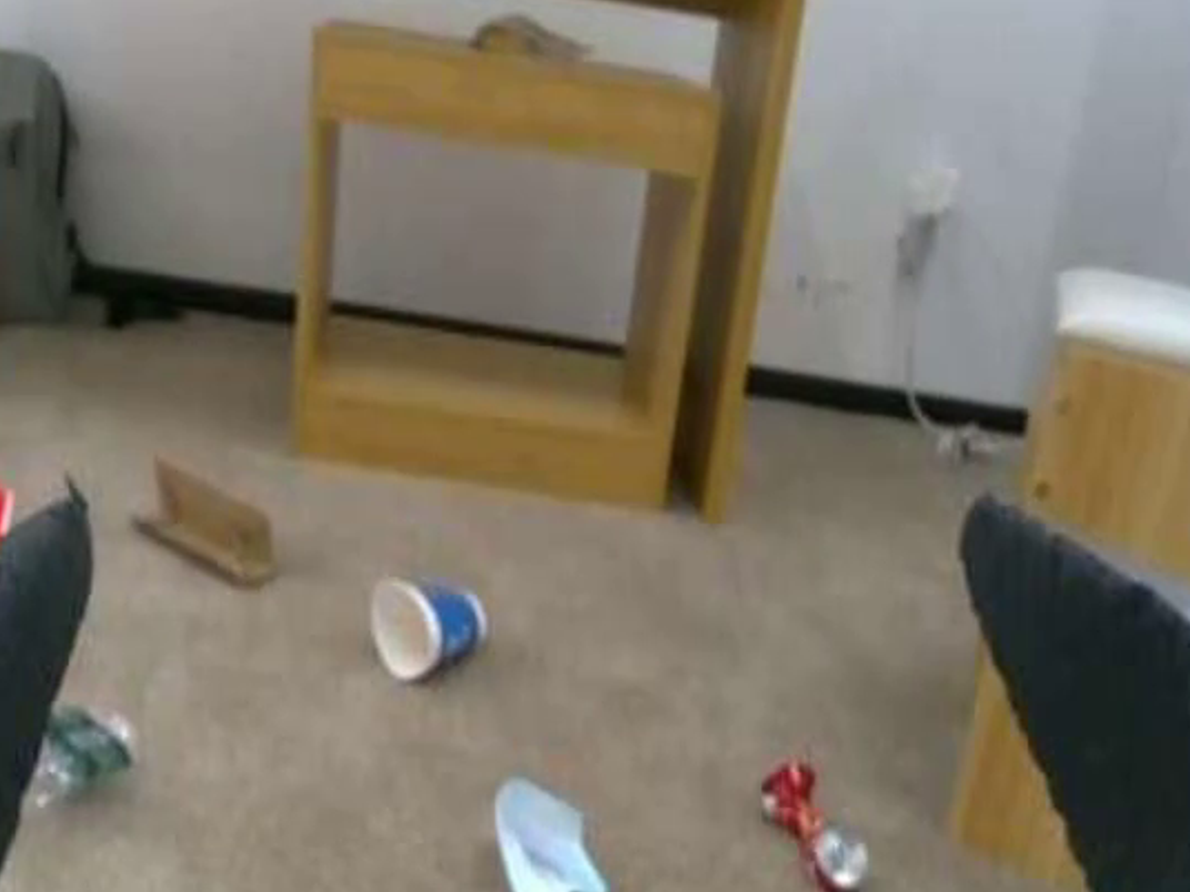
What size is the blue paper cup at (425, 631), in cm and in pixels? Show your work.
Physical span ≈ 13.1 cm
Edges: (371, 631), (487, 631)
Apparent span = 487 - 371 = 116 px
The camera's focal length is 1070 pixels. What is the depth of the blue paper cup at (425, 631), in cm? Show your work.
Depth = focal length * physical span / apparent span = 1070 * 13.1 / 116 = 120.8 cm
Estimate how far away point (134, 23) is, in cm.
206.1
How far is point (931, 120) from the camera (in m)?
2.079
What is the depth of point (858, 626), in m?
1.418
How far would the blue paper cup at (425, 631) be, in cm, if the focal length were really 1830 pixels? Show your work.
Depth = focal length * physical span / apparent span = 1830 * 13.1 / 116 = 206.7 cm
